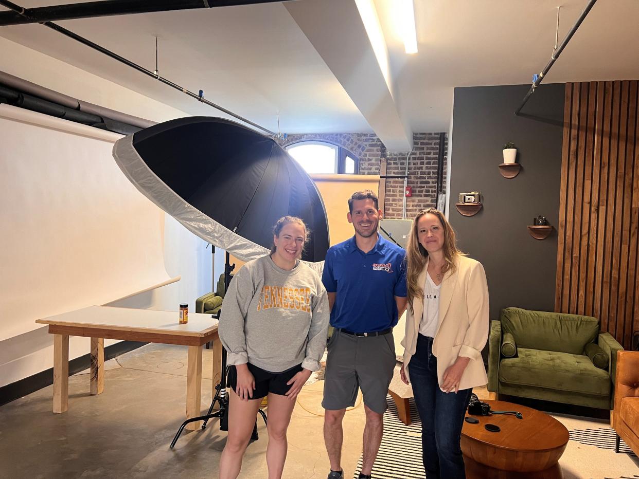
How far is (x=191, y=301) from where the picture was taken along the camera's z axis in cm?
710

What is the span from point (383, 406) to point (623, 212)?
361cm

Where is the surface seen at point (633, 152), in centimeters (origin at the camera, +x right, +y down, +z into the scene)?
(310, -86, 459)

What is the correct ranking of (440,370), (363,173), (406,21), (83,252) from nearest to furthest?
1. (440,370)
2. (406,21)
3. (83,252)
4. (363,173)

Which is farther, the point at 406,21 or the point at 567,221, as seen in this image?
the point at 567,221

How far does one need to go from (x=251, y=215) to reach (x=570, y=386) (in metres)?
3.11

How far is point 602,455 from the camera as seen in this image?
3295 millimetres

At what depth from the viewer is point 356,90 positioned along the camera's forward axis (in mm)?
4160

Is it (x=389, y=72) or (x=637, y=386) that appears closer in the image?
(x=637, y=386)

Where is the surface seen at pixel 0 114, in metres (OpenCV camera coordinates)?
(-2.44, -0.96, 3.56)

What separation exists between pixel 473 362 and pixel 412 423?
73.3 inches

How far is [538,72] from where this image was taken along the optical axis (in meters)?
4.45

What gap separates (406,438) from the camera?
3.50 metres

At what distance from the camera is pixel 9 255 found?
380 cm

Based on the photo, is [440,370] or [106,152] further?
[106,152]

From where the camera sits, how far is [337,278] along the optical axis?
8.35 ft

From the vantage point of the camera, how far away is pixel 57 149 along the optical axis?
4250mm

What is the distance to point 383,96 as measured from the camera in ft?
14.5

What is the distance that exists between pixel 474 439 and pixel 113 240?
4093 mm

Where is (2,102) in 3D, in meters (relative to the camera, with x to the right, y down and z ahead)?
(-2.49, -1.08, 3.65)

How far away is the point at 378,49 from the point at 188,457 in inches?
125

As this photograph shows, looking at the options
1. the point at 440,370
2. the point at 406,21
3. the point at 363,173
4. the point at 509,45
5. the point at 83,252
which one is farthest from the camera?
the point at 363,173

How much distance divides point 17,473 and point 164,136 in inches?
89.5
